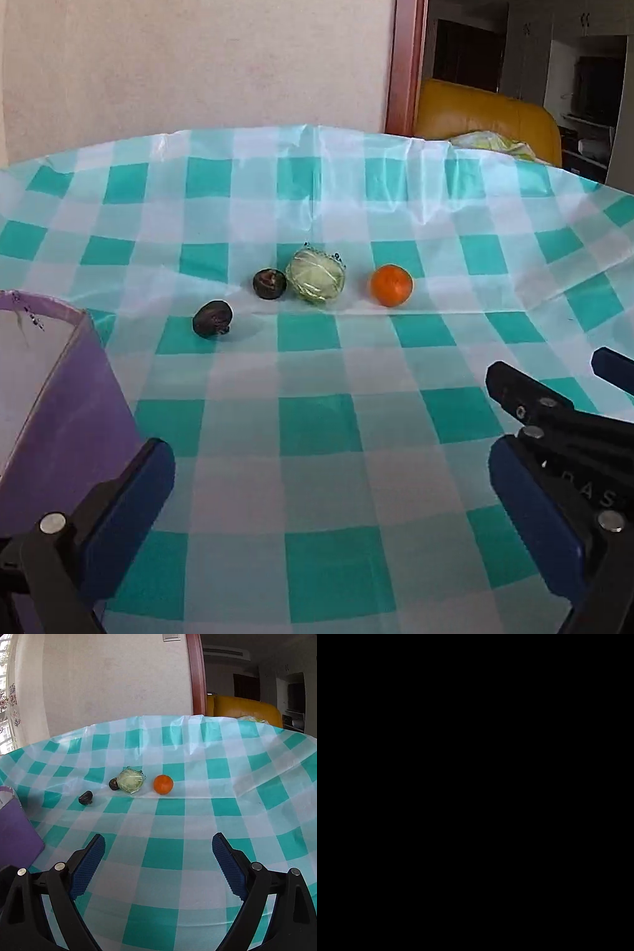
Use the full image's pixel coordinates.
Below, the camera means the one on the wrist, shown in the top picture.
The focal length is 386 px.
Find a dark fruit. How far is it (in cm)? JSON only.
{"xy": [212, 318], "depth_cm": 33.6}
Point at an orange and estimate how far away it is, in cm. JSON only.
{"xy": [391, 284], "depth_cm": 39.2}
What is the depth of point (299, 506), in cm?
21.9
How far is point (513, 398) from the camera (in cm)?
14.9
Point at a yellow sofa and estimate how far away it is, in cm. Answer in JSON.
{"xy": [484, 117], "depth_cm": 123.7}
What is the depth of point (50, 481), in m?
0.114
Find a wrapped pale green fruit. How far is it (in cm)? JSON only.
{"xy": [316, 277], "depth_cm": 38.9}
